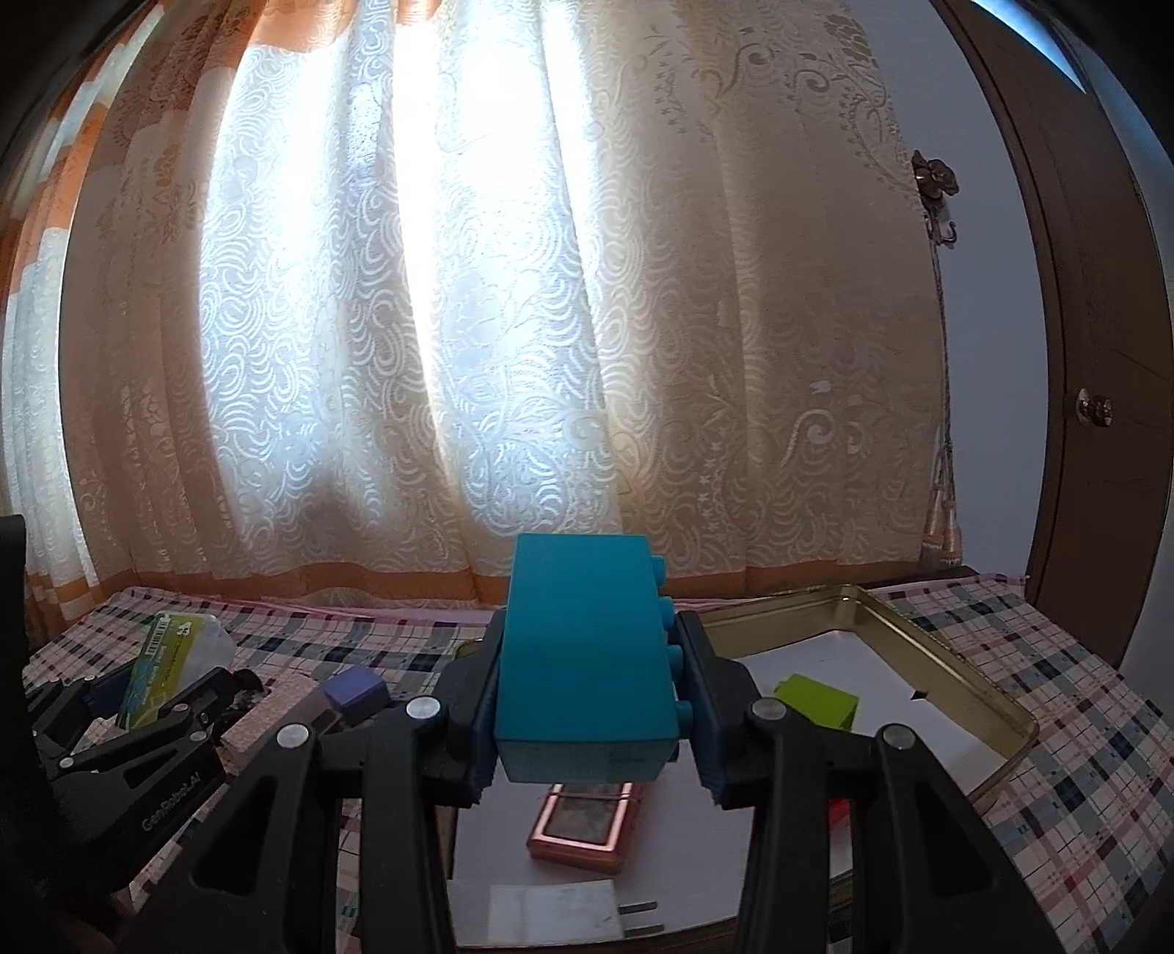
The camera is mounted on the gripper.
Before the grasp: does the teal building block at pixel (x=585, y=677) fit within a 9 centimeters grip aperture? Yes.
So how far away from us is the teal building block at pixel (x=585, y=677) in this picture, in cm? 9.3
